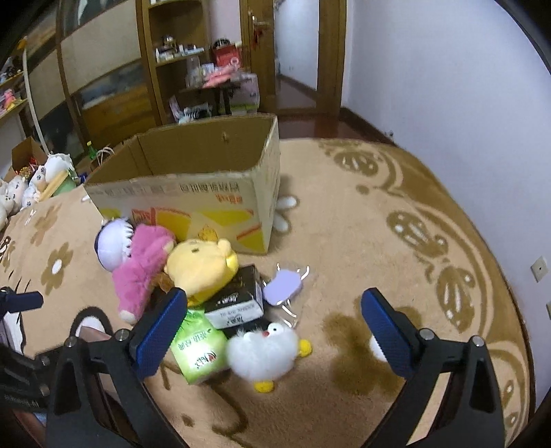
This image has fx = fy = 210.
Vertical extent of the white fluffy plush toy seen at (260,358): 4.5 centimeters
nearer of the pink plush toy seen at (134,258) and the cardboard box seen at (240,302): the cardboard box
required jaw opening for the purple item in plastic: 2.7 centimeters
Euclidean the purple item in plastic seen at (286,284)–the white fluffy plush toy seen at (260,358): 8.6 centimeters
